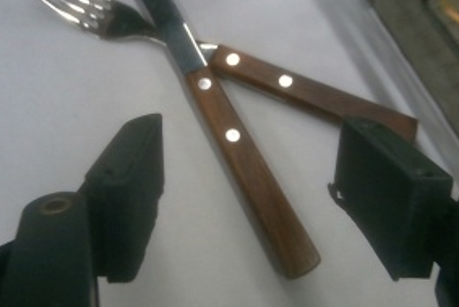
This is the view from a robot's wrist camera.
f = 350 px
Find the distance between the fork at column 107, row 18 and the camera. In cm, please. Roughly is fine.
19 cm
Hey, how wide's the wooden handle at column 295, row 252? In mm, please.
14 mm
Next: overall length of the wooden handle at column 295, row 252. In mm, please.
95 mm
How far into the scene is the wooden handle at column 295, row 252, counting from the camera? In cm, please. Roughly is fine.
14 cm
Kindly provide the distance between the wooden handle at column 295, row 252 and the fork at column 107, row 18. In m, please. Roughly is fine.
0.15 m
